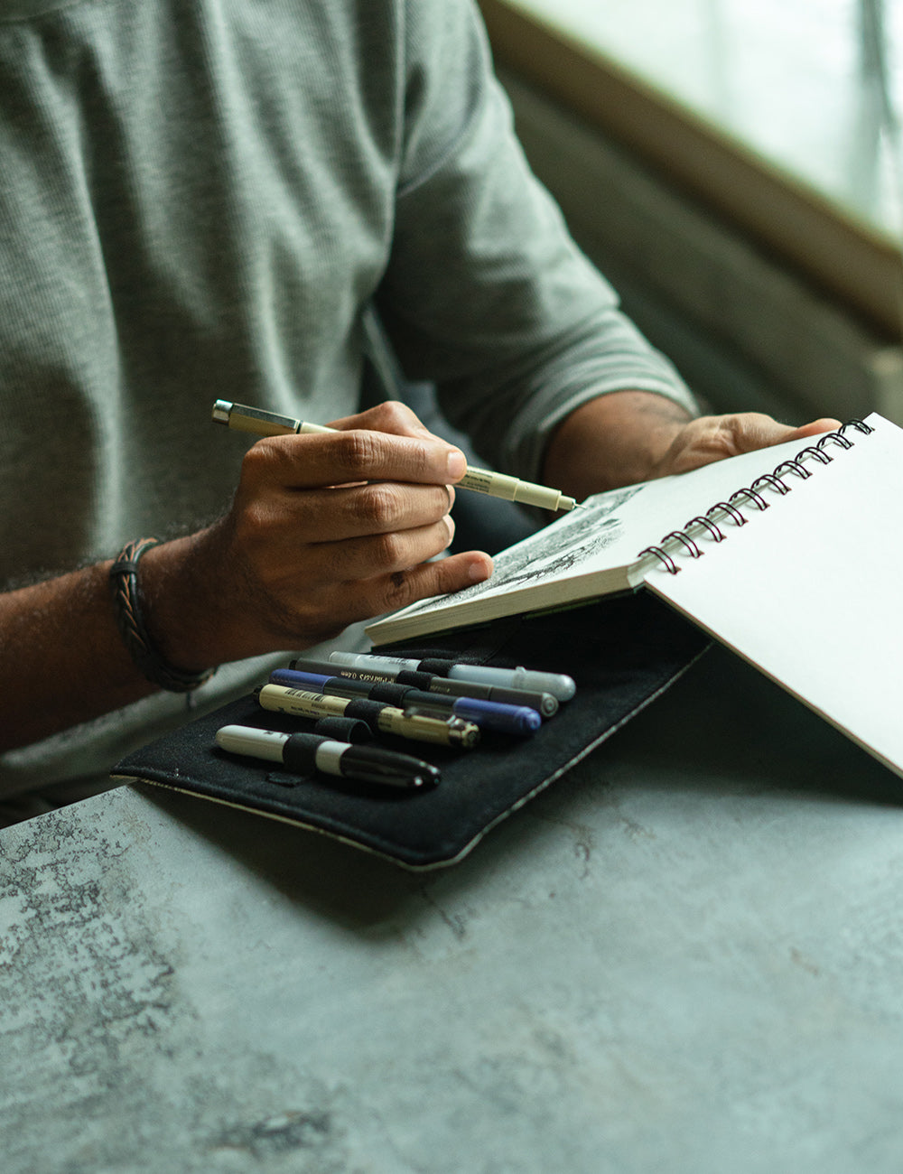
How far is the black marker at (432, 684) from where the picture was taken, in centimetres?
50.8 centimetres

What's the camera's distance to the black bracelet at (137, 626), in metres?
0.623 metres

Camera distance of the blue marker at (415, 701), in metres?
0.500 metres

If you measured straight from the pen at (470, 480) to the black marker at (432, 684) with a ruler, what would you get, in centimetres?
11.1 centimetres

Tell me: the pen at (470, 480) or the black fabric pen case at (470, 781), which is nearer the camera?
the black fabric pen case

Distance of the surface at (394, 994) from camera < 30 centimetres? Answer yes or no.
no

